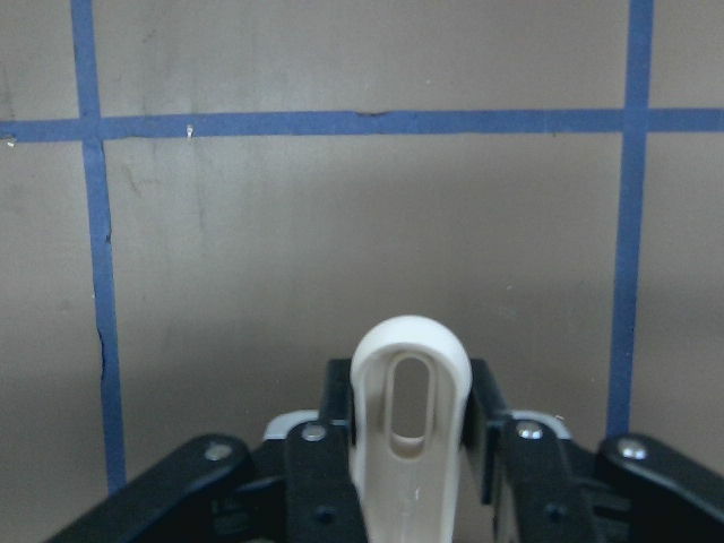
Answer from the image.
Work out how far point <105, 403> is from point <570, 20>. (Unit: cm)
About 26.7 cm.
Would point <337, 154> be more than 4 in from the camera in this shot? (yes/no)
Yes.
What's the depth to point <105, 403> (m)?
The camera is 0.247 m from point <105, 403>.
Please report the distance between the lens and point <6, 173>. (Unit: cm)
23.9 cm or so.
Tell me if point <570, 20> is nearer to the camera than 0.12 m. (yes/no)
No.
